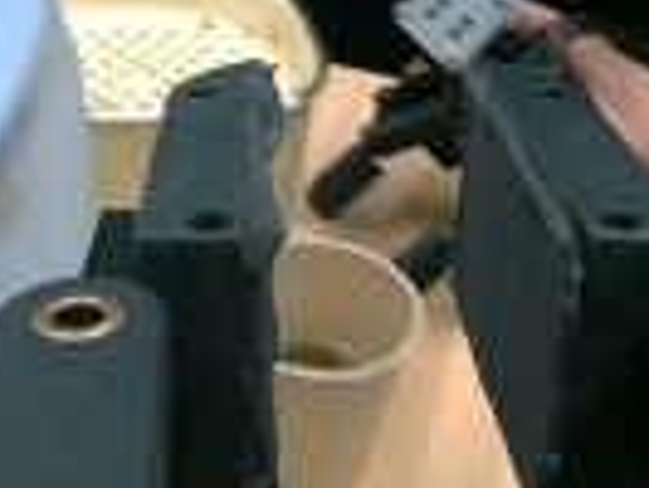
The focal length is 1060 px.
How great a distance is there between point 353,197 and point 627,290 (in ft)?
1.521

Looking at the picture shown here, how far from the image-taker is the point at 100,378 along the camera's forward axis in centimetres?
7.0

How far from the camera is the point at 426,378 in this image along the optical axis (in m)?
0.471

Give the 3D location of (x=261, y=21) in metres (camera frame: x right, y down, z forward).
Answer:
(-0.029, -0.100, 0.468)

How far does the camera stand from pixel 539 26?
476 millimetres

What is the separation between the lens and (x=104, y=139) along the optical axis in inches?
14.72

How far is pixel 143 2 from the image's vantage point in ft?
1.570

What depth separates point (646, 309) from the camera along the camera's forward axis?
0.271 ft

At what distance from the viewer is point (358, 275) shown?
40.0 cm

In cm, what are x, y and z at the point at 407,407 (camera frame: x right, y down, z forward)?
(3.5, 6.8, 45.5)

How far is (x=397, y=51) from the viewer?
2.918 feet

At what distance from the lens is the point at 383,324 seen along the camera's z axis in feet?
1.307

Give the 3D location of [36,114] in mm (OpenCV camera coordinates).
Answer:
(-43, -19, 154)
